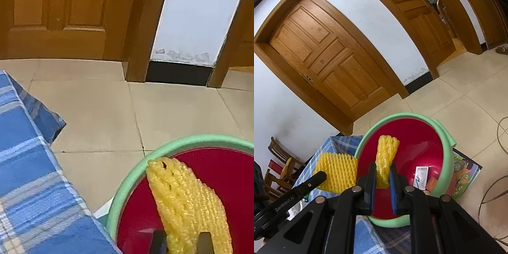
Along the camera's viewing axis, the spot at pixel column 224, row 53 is 1.29 m out.
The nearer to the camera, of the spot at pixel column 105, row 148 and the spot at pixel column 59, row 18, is the spot at pixel column 105, row 148.
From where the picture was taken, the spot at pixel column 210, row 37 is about 1.24 m away.
